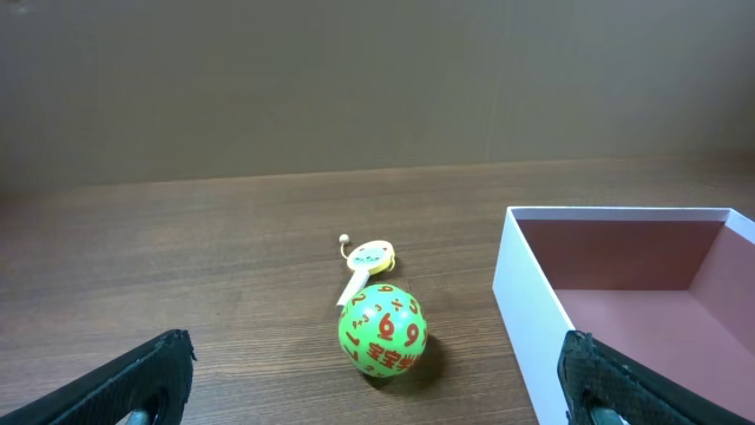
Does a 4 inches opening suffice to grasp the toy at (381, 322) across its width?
Yes
